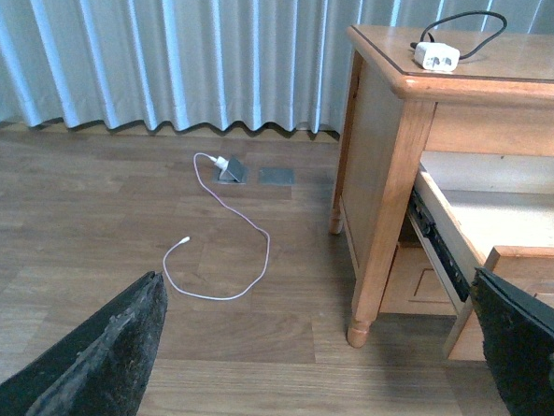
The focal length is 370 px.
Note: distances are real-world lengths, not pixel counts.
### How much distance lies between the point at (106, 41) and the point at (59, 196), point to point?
about 61.9 cm

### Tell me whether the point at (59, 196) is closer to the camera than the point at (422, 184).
no

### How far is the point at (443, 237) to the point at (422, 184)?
about 9.2 cm

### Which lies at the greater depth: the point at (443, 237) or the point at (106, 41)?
the point at (106, 41)

